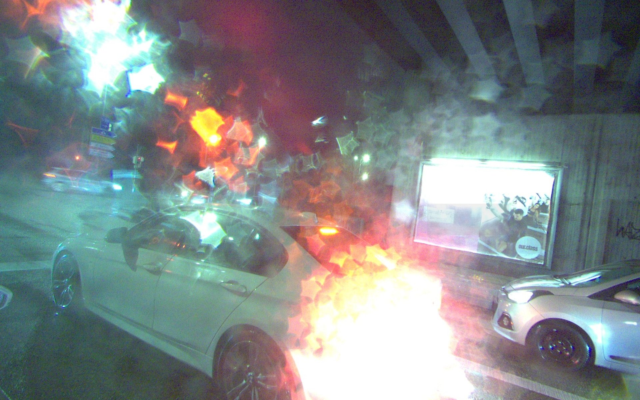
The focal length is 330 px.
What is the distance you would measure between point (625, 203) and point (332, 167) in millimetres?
30104

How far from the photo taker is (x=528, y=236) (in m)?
9.29

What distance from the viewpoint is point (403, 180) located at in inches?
442

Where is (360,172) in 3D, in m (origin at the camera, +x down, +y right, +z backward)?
(-4.04, 4.49, -37.62)

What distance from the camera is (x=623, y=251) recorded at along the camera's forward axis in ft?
27.5

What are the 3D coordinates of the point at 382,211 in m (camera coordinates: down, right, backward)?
(0.12, 2.68, -14.54)

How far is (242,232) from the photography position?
271cm

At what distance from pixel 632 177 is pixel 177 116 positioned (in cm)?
7346

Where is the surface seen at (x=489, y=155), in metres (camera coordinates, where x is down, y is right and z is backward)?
(-1.56, 5.09, -9.94)

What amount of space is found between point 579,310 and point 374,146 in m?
34.2

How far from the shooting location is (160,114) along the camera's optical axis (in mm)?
55455

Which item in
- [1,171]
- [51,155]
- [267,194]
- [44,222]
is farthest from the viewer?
[267,194]

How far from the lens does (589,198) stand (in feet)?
28.9

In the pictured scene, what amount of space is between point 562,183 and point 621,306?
6.39 metres

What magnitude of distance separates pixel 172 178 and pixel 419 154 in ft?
153

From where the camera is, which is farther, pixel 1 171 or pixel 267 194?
pixel 267 194

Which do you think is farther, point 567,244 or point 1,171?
point 1,171

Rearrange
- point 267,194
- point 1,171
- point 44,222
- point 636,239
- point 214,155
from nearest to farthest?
point 636,239 → point 44,222 → point 214,155 → point 1,171 → point 267,194

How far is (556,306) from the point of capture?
3978 millimetres

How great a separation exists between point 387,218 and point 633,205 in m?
7.51

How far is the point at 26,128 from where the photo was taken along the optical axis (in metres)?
50.2

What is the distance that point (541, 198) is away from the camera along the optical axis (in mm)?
9191

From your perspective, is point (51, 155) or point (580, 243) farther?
point (51, 155)
